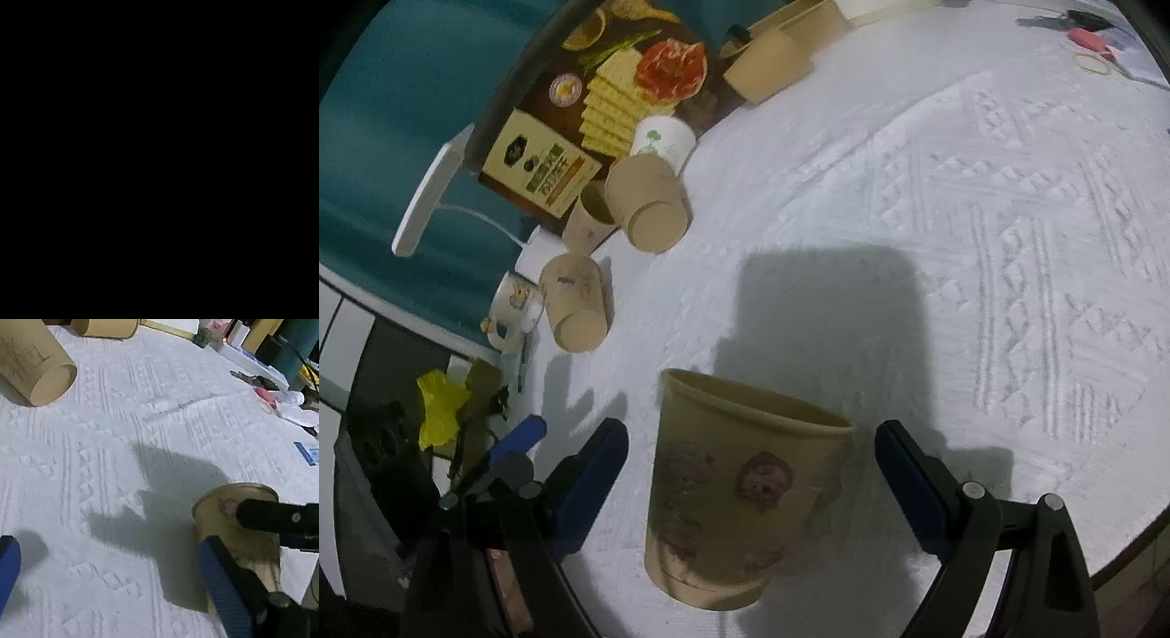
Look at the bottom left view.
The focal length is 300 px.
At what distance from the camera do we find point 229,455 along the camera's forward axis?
0.35 metres

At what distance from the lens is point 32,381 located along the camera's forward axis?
214 millimetres

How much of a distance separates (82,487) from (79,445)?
0.144 feet

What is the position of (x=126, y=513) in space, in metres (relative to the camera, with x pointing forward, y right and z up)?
(0.222, -0.025, -0.027)

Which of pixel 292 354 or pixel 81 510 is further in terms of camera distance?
pixel 292 354

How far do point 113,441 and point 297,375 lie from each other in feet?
3.67

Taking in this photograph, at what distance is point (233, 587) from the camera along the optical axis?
0.289 feet

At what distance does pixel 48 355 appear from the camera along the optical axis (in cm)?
21.6

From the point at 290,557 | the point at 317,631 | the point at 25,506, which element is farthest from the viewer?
the point at 290,557

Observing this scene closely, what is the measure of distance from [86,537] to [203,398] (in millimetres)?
288

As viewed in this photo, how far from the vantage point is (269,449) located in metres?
0.41

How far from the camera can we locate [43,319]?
34.1 centimetres

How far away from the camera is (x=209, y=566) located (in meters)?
0.11

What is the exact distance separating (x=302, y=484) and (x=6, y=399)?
404mm

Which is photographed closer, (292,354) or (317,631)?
(317,631)

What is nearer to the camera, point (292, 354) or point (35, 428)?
point (35, 428)

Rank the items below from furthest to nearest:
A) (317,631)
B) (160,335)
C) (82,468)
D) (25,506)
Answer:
1. (160,335)
2. (82,468)
3. (25,506)
4. (317,631)

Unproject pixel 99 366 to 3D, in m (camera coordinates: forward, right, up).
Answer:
(0.338, -0.071, 0.138)

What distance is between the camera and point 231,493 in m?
0.21

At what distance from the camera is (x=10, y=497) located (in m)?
0.18

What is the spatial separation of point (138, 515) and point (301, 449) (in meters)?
0.38

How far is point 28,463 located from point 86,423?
7.7 centimetres

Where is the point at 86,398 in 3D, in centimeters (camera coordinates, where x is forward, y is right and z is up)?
(28.6, -7.3, 8.2)
